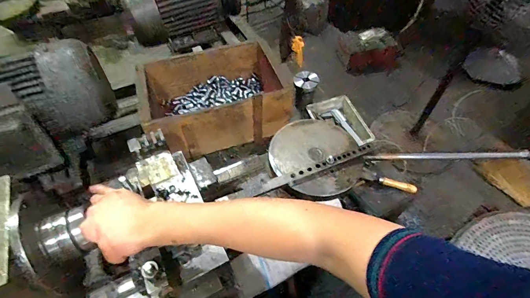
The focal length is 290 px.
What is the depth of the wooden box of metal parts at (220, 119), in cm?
79.0
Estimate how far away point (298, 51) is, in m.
0.995
